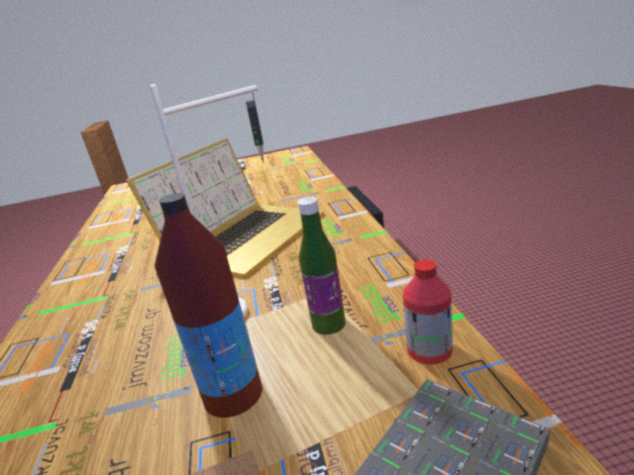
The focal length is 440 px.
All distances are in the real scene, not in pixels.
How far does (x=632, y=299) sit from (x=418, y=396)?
5.538ft

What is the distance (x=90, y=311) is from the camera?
0.935m

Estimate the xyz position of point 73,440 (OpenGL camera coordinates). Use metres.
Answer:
(-0.339, -0.284, -0.619)

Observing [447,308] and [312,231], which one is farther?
[312,231]

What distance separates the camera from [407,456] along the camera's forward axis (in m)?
0.490

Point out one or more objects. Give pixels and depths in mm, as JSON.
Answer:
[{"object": "laptop", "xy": [221, 206], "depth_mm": 1219}, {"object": "bottle", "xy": [206, 311], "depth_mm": 541}]

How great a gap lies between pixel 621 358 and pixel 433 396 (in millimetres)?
1343

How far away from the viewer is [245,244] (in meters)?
1.087

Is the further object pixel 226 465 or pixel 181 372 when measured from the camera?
pixel 181 372

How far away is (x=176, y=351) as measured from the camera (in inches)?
30.13

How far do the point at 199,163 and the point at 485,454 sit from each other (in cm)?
96.6

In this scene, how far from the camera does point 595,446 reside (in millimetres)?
1257

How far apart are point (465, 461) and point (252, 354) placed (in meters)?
0.297

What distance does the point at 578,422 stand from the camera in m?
1.336

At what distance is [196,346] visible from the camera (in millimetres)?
562

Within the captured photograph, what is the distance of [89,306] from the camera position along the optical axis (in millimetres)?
955

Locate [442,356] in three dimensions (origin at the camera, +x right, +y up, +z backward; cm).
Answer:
(18.1, -17.3, -64.2)

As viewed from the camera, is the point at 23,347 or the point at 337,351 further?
the point at 23,347
